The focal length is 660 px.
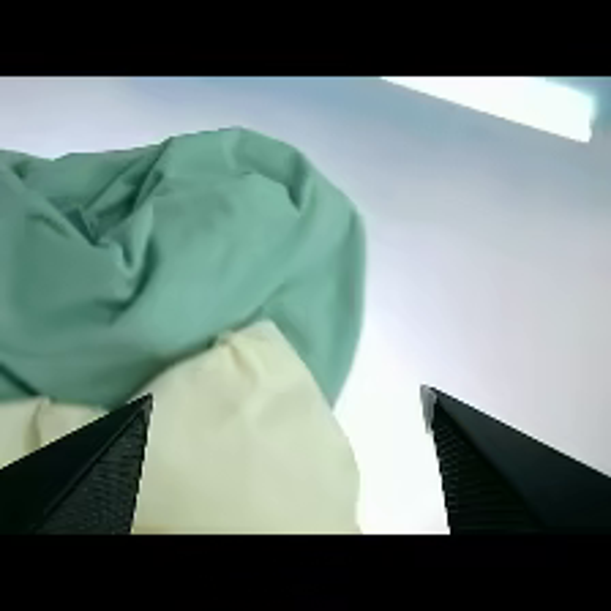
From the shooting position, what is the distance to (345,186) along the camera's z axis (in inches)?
17.09

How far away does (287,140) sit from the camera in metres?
0.437

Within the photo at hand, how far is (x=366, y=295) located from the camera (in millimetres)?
410

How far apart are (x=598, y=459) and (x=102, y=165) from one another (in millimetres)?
355

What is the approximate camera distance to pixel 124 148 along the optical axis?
411 millimetres

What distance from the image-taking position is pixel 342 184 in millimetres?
434

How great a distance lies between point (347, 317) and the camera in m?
0.391

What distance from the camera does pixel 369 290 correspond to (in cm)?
41.2

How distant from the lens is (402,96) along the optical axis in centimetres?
47.0

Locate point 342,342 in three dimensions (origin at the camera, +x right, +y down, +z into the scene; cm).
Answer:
(3.4, 1.6, 38.6)

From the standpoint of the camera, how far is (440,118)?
47.0 centimetres

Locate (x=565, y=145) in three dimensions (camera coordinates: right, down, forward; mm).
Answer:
(208, -126, 485)

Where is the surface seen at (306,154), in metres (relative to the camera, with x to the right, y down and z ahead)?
(0.015, -0.108, 0.436)
